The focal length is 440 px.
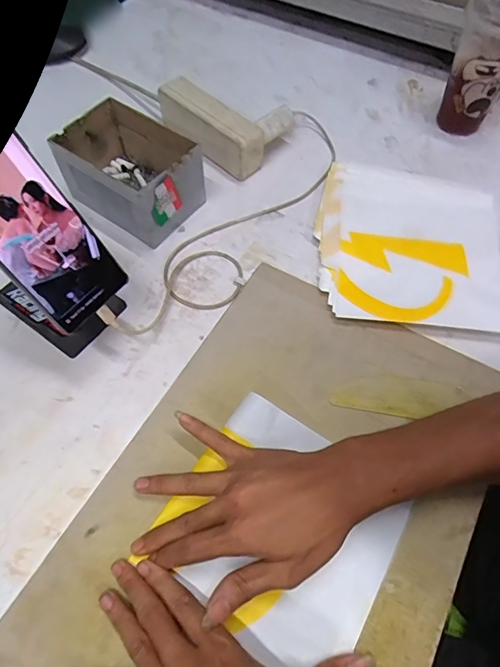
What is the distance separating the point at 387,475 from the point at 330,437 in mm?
91

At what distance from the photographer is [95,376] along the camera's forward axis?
42.4cm

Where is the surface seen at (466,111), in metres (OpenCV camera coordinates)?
(0.285, -0.292, 0.578)

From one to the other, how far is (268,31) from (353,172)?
40.3cm

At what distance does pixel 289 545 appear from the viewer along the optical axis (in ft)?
0.972

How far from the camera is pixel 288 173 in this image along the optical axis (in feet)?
1.867

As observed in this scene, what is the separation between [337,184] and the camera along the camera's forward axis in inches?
21.15

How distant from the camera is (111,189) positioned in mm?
461

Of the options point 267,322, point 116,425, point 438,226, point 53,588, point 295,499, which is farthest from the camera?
point 438,226

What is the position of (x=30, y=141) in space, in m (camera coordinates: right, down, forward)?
(-0.371, -0.324, 0.745)

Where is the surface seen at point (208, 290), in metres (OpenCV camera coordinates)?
(-0.045, -0.046, 0.474)

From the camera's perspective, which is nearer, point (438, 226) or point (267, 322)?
point (267, 322)

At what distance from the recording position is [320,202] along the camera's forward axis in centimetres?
52.8

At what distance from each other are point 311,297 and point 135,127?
29.4 centimetres

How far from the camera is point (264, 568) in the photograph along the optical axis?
304 millimetres

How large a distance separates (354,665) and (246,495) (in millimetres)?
136

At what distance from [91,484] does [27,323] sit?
0.601 ft

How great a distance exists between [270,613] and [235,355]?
8.55 inches

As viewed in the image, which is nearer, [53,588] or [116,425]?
[53,588]

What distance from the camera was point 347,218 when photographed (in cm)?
50.8

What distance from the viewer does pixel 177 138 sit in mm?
494

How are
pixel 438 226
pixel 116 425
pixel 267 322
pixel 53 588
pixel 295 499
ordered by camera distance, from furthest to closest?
pixel 438 226 > pixel 267 322 > pixel 116 425 > pixel 53 588 > pixel 295 499
